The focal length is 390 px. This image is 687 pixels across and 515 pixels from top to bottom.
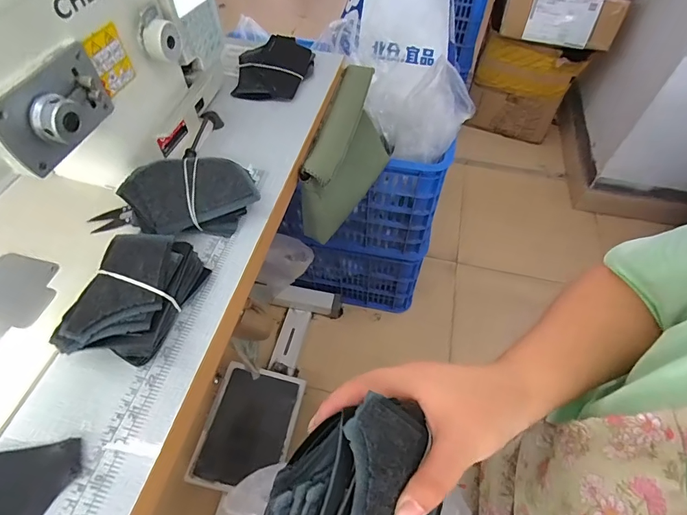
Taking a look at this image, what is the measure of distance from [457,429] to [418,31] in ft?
2.577

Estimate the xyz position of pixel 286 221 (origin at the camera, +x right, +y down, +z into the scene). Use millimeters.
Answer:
(-137, -90, 951)

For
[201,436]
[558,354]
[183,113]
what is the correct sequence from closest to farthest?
[558,354], [183,113], [201,436]

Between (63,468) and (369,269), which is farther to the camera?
(369,269)

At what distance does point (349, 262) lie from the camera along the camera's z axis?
104.1 cm

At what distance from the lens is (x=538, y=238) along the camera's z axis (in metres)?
1.581

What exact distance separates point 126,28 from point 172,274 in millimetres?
244

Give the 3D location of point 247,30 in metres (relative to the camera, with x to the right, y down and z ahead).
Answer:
(-0.233, -0.556, 0.944)

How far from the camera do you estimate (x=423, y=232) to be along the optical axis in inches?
34.53

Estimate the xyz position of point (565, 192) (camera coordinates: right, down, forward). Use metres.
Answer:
(0.905, -0.268, 1.526)

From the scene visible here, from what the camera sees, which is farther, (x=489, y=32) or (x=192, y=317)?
(x=489, y=32)

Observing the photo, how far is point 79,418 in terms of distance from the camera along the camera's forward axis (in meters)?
0.329

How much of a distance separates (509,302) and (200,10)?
1.141 metres

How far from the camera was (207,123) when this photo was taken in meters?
0.529

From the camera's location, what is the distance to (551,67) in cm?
140.2

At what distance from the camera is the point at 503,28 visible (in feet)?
4.446

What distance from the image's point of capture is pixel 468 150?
1674 millimetres

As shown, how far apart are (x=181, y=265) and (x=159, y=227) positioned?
61mm

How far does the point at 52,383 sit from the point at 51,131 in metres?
0.208

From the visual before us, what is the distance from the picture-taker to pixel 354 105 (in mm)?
603

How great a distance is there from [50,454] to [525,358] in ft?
1.203

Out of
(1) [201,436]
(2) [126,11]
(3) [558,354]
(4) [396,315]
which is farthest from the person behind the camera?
(4) [396,315]

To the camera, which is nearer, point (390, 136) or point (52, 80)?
point (52, 80)
